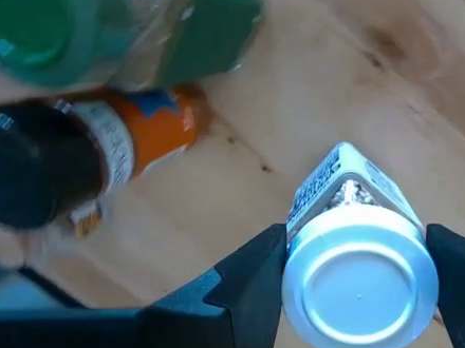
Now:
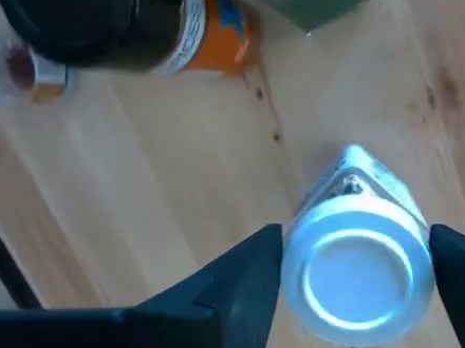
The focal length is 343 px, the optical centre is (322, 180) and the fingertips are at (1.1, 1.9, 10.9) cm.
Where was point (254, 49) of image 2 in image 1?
[202, 108]
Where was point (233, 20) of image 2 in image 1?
[160, 104]
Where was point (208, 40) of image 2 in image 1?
[142, 137]
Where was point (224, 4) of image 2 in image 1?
[146, 96]
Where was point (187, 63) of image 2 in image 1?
[133, 167]
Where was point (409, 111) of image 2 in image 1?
[362, 84]
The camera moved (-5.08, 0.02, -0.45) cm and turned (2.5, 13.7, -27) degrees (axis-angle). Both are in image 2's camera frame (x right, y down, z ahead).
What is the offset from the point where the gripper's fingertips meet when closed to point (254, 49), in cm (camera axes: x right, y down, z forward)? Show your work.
Same point in image 1: (202, 108)
Lens distortion: small
With the camera's turn undone = (202, 108) rotated by (-2.5, -13.7, 27) degrees = (154, 45)
Disparity in x = 154 - 254 = -100 px
Pixels from centre = 154 - 322 = -168 px
Depth = (focal length × move right - pixels from centre × move ahead) / disparity = (343 × (-5.08) - (-168) × (-0.45)) / (-100) = (-1742.44 - 75.6) / (-100) = -1818.04 / (-100) = 18.2 cm
Right of the camera = (x - centre x) × depth / focal length = (254 - 322) × 18.2 / 343 = -3.6 cm
Down from the camera = (y - centre y) × depth / focal length = (49 - 180) × 18.2 / 343 = -7.0 cm
Offset = (right, down, depth) - fingertips = (-3.6, -7.0, 18.2) - (1.1, 1.9, 10.9) = (-4.7, -8.9, 7.3) cm
Between the fingers? no
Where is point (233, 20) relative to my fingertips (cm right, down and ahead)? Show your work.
Same point in image 1: (160, 104)
Lens distortion: small
With the camera's turn undone = (160, 104) rotated by (-2.5, -13.7, 27) degrees = (111, 16)
Disparity in x = 111 - 233 = -122 px
Pixels from centre = 111 - 322 = -211 px
Depth = (focal length × move right - pixels from centre × move ahead) / disparity = (343 × (-5.08) - (-211) × (-0.45)) / (-122) = (-1742.44 - 94.95) / (-122) = -1837.39 / (-122) = 15.1 cm
Right of the camera = (x - centre x) × depth / focal length = (233 - 322) × 15.1 / 343 = -3.9 cm
Down from the camera = (y - centre y) × depth / focal length = (20 - 180) × 15.1 / 343 = -7.0 cm
Offset = (right, down, depth) - fingertips = (-3.9, -7.0, 15.1) - (1.1, 1.9, 10.9) = (-5.0, -8.9, 4.2) cm
Between the fingers? no
